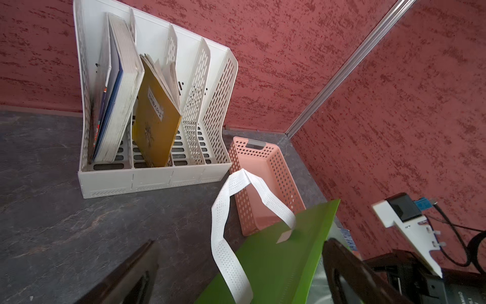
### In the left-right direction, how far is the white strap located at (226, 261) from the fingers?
0.6 inches to the left

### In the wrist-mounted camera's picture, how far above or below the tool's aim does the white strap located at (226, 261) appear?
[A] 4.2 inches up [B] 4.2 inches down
[B]

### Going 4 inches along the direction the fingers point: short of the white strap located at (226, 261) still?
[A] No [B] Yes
[A]

